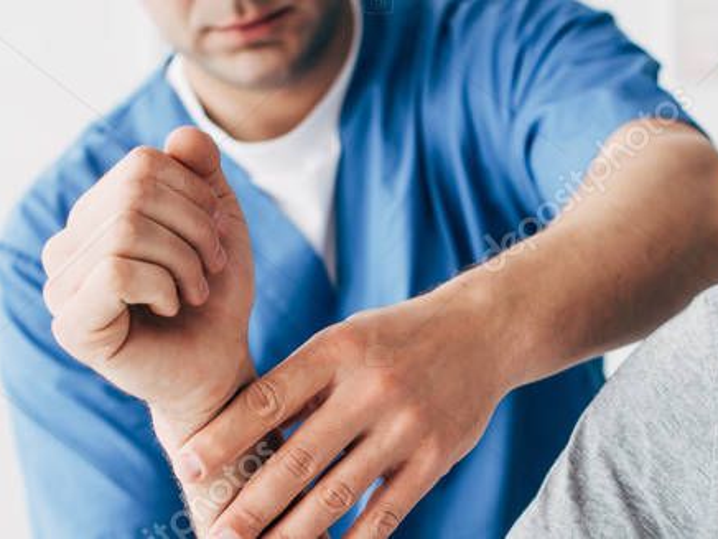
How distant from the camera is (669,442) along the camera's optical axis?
0.91 m

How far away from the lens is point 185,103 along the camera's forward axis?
1.26 metres

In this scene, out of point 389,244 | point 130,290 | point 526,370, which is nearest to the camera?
point 130,290

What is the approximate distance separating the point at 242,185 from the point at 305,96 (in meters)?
0.10

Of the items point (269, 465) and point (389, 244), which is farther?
point (389, 244)

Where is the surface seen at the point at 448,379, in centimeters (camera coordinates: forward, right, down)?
(77, 5, 6)

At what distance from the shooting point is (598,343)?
2.84 ft

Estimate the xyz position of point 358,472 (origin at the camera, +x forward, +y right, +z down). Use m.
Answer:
(0.74, 0.00, 0.11)

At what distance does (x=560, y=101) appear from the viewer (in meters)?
1.10

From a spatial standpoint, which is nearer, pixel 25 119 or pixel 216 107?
pixel 216 107

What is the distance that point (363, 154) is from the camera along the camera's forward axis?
48.4 inches

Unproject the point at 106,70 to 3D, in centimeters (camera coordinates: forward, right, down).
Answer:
(215, -39, -31)

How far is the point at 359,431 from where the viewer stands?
2.43 feet

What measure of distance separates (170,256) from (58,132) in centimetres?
151

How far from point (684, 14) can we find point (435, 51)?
108 centimetres

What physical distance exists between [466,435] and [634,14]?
1.56 metres

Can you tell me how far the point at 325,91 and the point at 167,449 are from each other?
0.50 m

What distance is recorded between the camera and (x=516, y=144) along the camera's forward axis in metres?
1.15

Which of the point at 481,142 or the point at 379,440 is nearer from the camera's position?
the point at 379,440

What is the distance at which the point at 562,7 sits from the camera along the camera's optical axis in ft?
3.92

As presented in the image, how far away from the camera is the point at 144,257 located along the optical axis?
689mm

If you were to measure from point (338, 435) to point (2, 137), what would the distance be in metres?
1.48

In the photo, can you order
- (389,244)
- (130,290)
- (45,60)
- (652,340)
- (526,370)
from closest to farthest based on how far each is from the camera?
(130,290)
(526,370)
(652,340)
(389,244)
(45,60)
